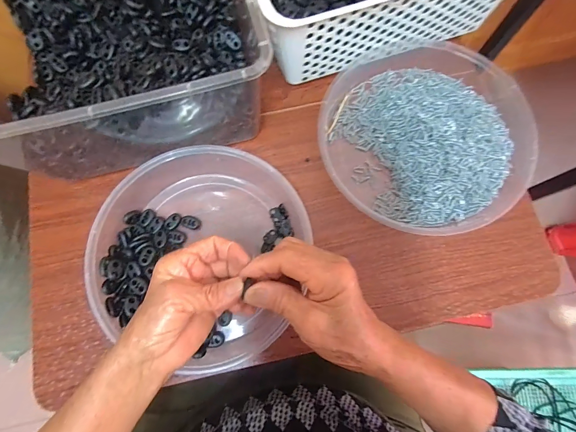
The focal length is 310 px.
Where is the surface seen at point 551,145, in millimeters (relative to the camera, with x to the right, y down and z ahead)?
(827, -221, 972)

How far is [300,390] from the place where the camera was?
0.38 meters

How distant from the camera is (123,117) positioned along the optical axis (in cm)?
28.7

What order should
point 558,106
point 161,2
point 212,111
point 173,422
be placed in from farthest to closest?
1. point 558,106
2. point 173,422
3. point 161,2
4. point 212,111

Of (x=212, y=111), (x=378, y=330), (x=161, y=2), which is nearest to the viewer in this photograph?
(x=378, y=330)

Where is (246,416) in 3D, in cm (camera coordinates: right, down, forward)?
(-4.5, 21.9, 33.8)

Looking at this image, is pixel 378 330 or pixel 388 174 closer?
pixel 378 330

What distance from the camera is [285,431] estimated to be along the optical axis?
1.037 ft

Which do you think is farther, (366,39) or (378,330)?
(366,39)

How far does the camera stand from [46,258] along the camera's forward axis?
352mm

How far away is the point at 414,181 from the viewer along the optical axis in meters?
0.35

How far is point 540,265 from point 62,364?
0.54 meters

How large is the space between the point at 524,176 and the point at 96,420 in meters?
0.46

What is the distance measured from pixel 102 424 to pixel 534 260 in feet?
1.48

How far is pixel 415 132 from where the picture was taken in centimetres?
35.6

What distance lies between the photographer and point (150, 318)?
23.3cm

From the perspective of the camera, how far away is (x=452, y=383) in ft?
0.81

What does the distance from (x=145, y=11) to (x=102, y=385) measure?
38.8cm

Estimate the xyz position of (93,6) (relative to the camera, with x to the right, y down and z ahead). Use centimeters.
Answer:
(-22.4, -24.2, 35.7)

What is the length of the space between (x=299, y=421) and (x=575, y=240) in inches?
36.81

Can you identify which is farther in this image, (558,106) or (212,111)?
(558,106)

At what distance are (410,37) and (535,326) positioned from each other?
980 mm

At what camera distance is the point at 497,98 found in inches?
14.58
